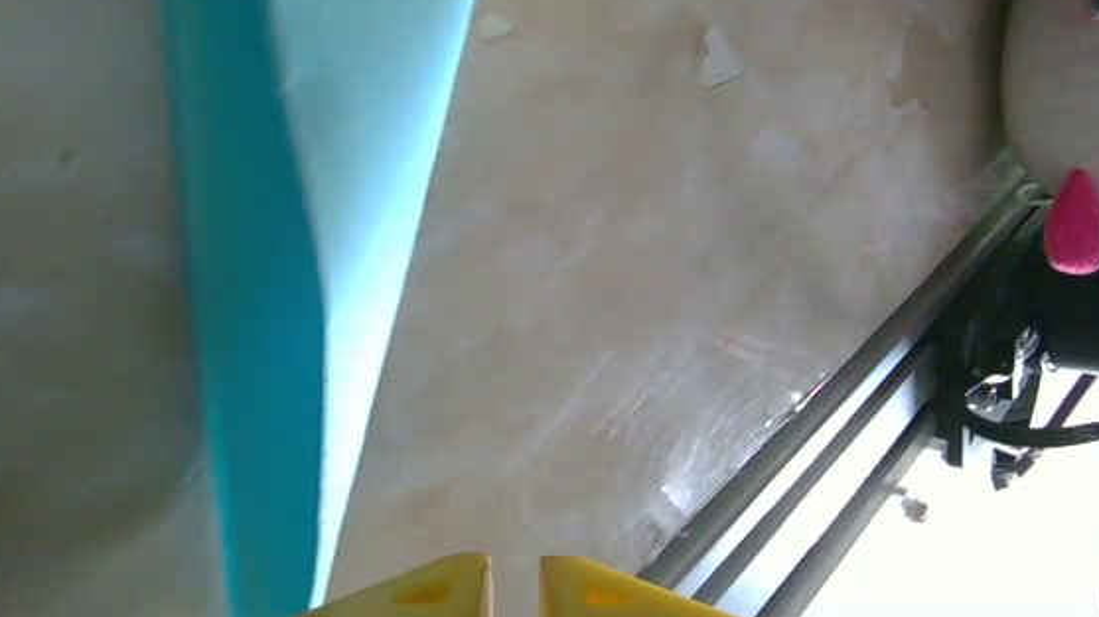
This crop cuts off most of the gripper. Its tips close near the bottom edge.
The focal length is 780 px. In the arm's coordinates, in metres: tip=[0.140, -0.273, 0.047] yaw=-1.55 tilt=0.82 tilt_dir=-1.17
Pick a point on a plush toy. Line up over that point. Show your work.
Plush toy: pixel (1076, 48)
Spot straight below the gripper: (353, 504)
Error right in the picture ~ 0.243 m
Error up in the picture ~ 0.089 m
Picture right, in the arm's axes = (cos(yaw), sin(yaw)) = (cos(-1.55), sin(-1.55)) = (0.021, -1.000)
Picture up, in the arm's axes = (-sin(yaw), cos(yaw)) = (1.000, 0.021)
Move = error right * picture right + error up * picture up = 0.243 * (0.021, -1.000) + 0.089 * (1.000, 0.021) = (0.094, -0.241) m
Target = tip + move = (0.140, -0.273) + (0.094, -0.241) = (0.234, -0.514) m
Distance to move = sqrt(0.094**2 + (-0.241)**2) = 0.259 m
Already lined up (within 0.02 m)? 0.259 >= 0.02, so no
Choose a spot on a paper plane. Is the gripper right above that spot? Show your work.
Paper plane: pixel (336, 127)
Spot straight below the gripper: (353, 504)
Error right in the picture ~ -0.002 m
Error up in the picture ~ 0.056 m
Picture right, in the arm's axes = (cos(yaw), sin(yaw)) = (cos(-1.55), sin(-1.55)) = (0.021, -1.000)
Picture up, in the arm's axes = (-sin(yaw), cos(yaw)) = (1.000, 0.021)
Move = error right * picture right + error up * picture up = -0.002 * (0.021, -1.000) + 0.056 * (1.000, 0.021) = (0.056, 0.003) m
Target = tip + move = (0.140, -0.273) + (0.056, 0.003) = (0.196, -0.270) m
Distance to move = sqrt(0.056**2 + 0.003**2) = 0.056 m
Lined up (within 0.02 m)? 0.056 >= 0.02, so no
